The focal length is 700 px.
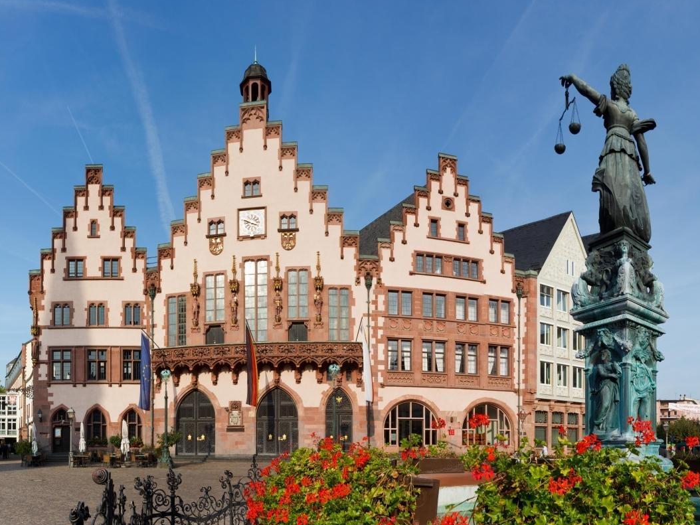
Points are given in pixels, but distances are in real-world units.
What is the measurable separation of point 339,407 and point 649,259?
2990 cm

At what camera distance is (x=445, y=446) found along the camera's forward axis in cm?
957

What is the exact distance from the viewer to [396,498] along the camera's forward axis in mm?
7004

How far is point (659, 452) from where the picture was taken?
1303 cm

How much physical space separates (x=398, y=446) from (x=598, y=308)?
30.3 m

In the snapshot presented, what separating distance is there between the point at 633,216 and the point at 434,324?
30.0 metres

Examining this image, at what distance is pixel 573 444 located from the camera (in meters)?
6.43

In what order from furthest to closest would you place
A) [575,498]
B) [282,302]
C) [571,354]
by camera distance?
1. [571,354]
2. [282,302]
3. [575,498]

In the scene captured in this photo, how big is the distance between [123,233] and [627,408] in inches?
1568

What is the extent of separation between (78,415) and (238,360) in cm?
1235

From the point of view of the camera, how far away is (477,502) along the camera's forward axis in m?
6.06

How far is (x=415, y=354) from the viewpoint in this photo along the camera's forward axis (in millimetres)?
41980

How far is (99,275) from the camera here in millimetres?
45735

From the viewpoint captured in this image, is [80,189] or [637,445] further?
[80,189]

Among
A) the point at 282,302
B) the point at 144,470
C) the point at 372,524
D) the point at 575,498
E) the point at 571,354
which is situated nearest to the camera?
the point at 575,498

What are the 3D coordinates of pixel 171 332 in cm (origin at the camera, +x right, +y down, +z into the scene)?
(-1119, 438, 4400)

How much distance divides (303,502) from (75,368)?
4100 centimetres

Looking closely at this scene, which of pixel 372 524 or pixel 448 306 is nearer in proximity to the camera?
pixel 372 524

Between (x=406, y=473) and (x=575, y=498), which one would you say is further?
(x=406, y=473)

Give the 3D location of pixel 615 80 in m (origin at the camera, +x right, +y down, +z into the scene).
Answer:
(5.16, -3.53, 13.60)

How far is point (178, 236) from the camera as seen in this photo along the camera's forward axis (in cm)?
4417

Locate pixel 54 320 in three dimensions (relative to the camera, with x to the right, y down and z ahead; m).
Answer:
(-19.28, 3.82, 45.77)

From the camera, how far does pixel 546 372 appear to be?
47211mm
